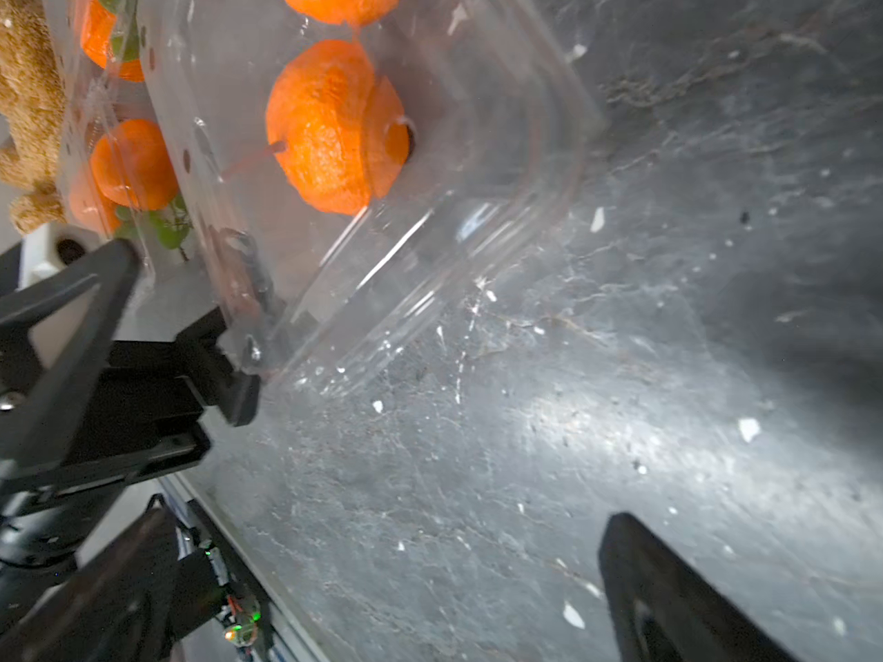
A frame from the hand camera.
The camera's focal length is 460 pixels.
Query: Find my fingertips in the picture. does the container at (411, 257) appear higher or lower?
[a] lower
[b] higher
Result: b
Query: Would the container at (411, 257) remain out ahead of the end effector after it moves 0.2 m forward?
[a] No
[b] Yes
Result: a
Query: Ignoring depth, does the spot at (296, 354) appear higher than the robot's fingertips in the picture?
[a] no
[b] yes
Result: b
